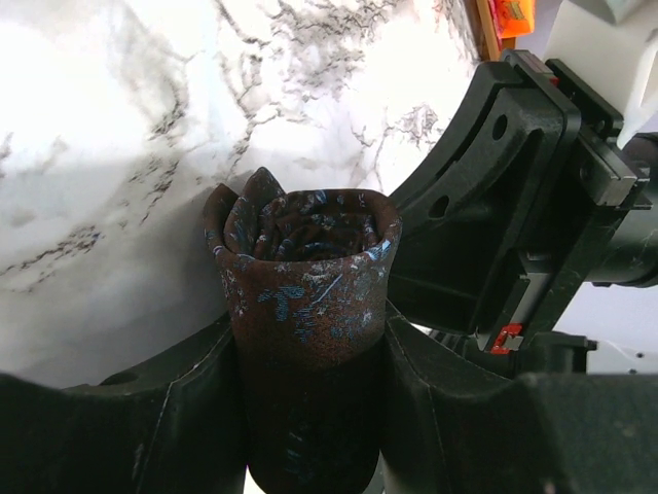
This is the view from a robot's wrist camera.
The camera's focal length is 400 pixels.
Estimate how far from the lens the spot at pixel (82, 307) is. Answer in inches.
It's 4.4 in away.
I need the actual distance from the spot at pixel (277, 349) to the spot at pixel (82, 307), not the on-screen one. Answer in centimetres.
approx 6.0 cm
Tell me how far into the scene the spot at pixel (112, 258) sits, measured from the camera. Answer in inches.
I'd say 4.7 in.
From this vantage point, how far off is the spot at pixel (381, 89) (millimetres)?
Approximately 276 mm.
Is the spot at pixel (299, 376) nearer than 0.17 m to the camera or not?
yes
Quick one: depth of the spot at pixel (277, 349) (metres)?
Estimated at 0.093 m.
